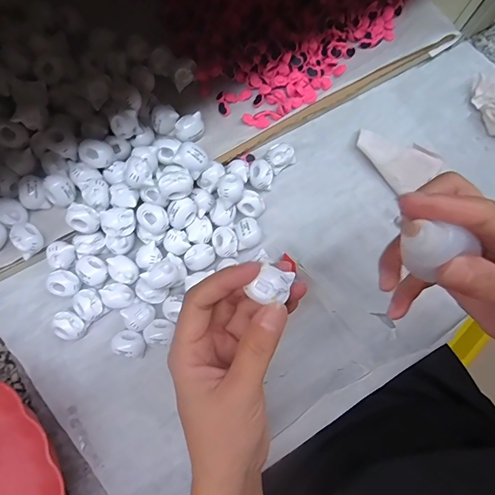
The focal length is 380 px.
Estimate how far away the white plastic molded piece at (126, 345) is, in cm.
29.4
